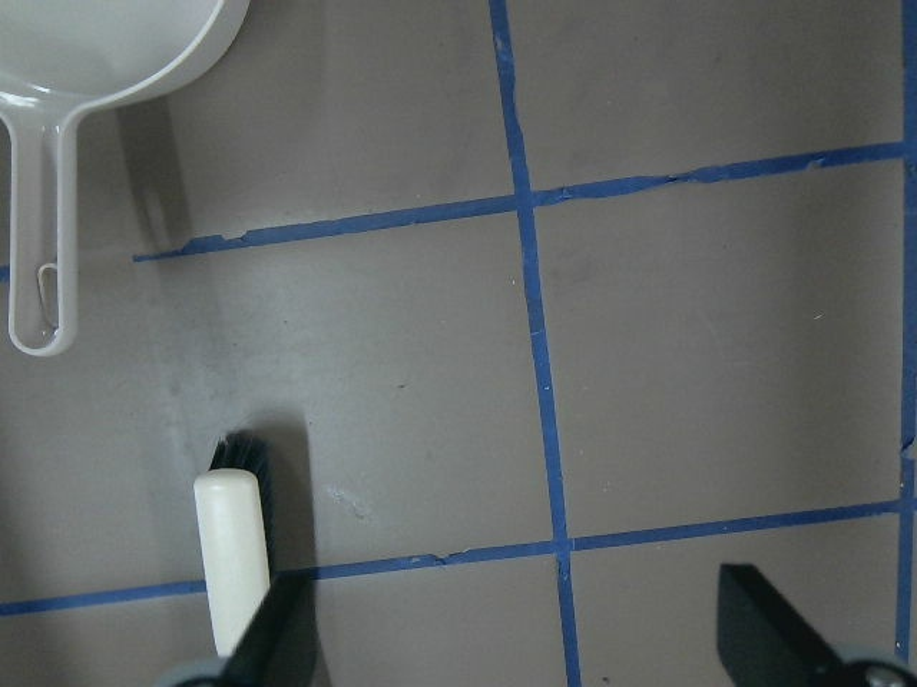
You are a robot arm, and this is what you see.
The dustpan handle appears at a camera distance of 35.0cm.
Depth aside, aligning with the dustpan handle needs a move of 23.2cm left and 11.1cm up.
